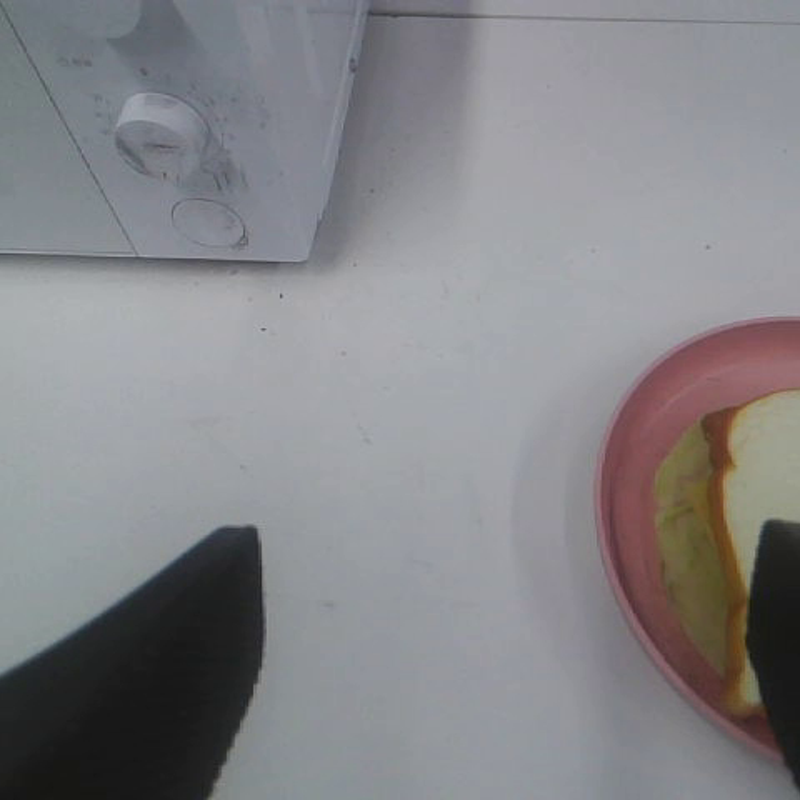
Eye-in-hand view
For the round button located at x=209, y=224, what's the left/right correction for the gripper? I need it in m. left: 0.145
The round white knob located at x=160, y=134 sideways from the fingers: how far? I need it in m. left: 0.142
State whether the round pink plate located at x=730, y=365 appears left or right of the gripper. right
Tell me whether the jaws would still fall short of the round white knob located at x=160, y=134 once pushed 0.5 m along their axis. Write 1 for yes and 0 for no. 0
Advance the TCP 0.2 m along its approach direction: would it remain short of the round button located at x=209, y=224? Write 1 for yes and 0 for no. 1
